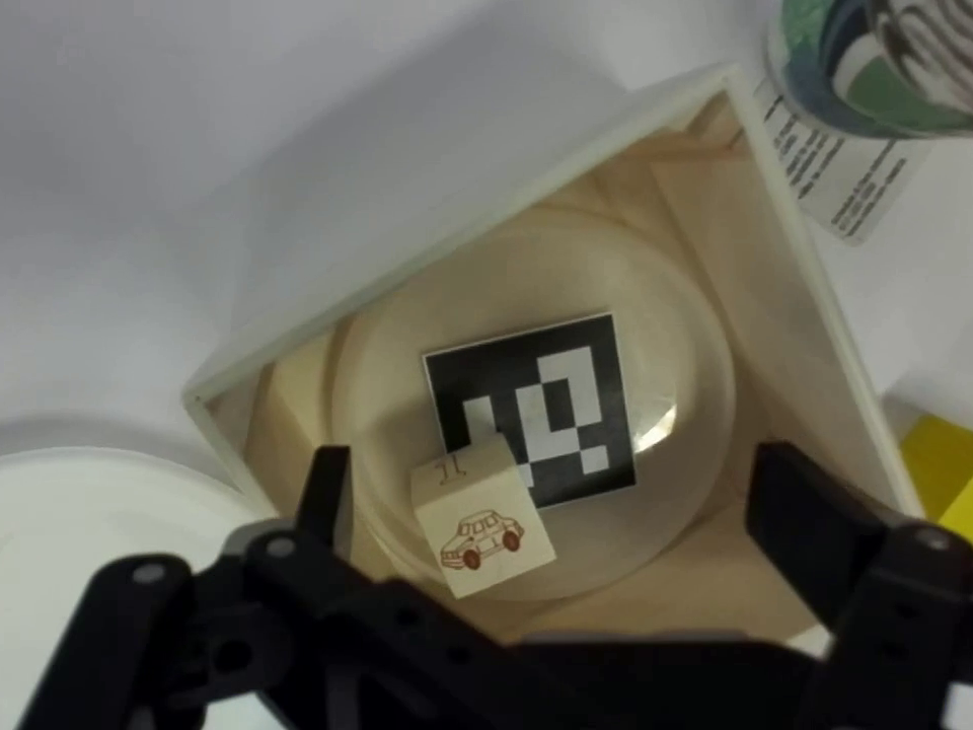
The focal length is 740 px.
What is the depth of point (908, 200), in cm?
21.2
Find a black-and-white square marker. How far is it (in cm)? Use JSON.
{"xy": [531, 406], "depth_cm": 21.0}
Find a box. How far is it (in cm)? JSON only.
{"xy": [739, 238], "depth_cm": 18.4}
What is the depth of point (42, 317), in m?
0.202
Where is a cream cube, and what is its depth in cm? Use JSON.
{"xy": [487, 537], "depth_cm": 20.3}
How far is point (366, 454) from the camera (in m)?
0.214
